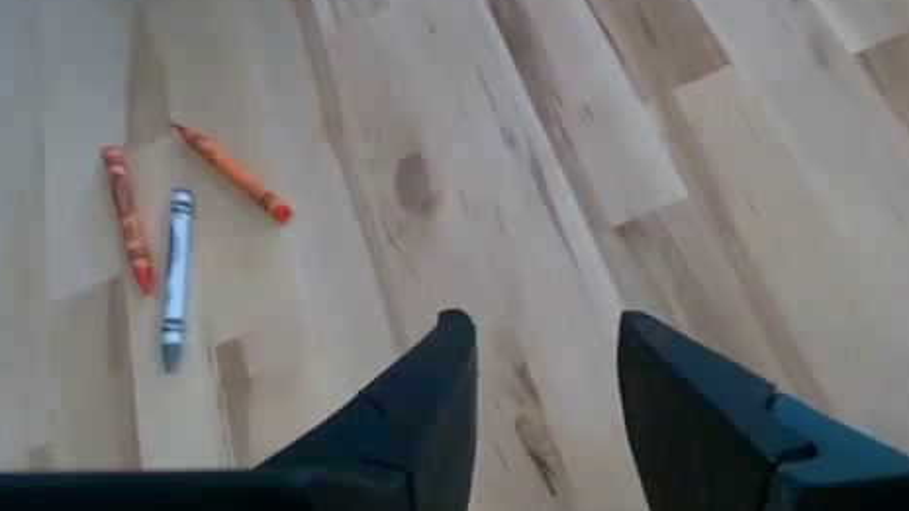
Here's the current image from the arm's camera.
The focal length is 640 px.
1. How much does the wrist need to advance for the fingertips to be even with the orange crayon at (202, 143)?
About 22.7 cm.
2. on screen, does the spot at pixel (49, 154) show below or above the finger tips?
Above.
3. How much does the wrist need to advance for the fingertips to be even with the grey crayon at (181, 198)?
About 20.7 cm.
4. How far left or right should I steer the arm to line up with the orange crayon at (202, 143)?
16.3 cm left.
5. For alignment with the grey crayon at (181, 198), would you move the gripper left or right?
Left.
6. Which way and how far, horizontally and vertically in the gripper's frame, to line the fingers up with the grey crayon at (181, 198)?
16.9 cm left and 4.2 cm down.
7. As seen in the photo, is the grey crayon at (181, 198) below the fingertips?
No.
